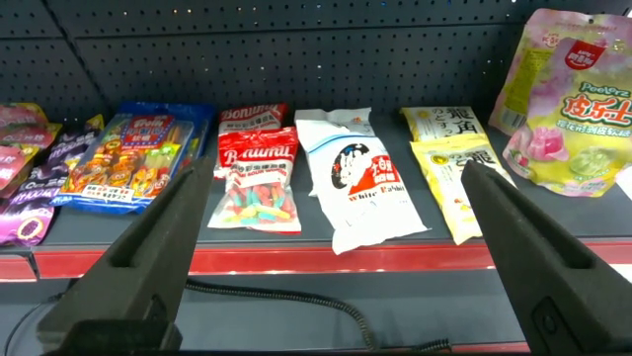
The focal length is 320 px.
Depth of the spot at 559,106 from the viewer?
Roughly 394 millimeters from the viewpoint.
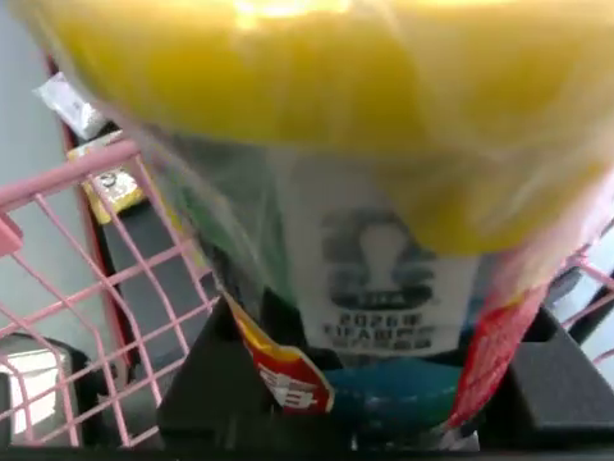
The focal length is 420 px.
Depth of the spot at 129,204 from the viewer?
Roughly 440 millimeters from the viewpoint.
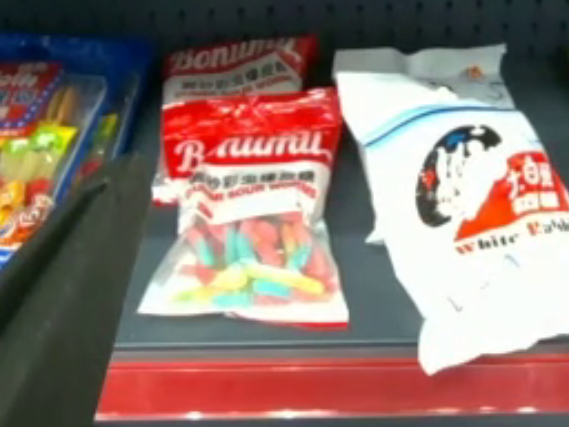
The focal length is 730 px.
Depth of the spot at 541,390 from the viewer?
Roughly 377 millimeters from the viewpoint.
